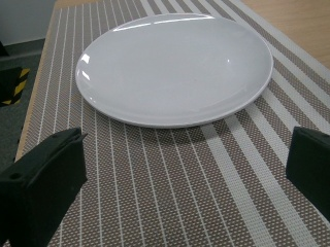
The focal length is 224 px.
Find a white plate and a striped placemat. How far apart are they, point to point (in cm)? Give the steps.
White plate: at (174, 66), depth ≈ 24.4 cm
Striped placemat: at (174, 195), depth ≈ 15.3 cm
Gap in the image plane ≈ 11.2 cm
Depth gap = 24.4 - 15.3 = 9.1 cm
Straight-line distance = √(gap in the image plane² + depth gap²) = √(11.2² + 9.1²) = 14.4 cm
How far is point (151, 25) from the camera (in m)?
0.29
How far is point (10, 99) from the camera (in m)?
1.19
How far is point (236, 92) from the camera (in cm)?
20.6
